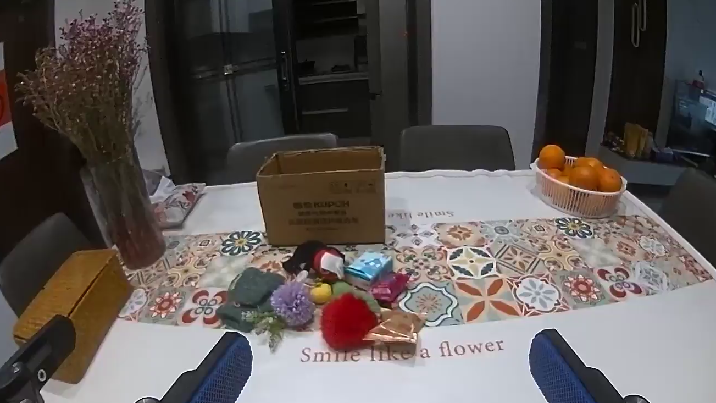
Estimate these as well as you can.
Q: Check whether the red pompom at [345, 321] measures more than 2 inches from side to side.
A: Yes
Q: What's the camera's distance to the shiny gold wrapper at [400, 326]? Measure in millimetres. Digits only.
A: 428
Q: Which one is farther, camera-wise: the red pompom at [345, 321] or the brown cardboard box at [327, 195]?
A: brown cardboard box
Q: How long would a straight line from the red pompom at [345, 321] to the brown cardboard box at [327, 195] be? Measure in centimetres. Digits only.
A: 25.2
